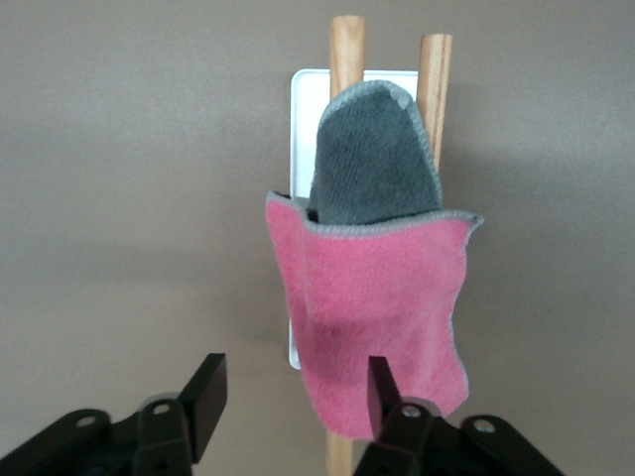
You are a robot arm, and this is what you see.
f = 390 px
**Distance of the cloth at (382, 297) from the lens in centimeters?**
18.0cm

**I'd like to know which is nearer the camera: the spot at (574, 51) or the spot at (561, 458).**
the spot at (574, 51)

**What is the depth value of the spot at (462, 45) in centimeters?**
27.4cm

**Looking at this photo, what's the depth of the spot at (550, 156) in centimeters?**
29.2cm

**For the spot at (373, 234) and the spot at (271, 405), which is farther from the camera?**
the spot at (271, 405)

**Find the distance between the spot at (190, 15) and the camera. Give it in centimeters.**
27.3cm

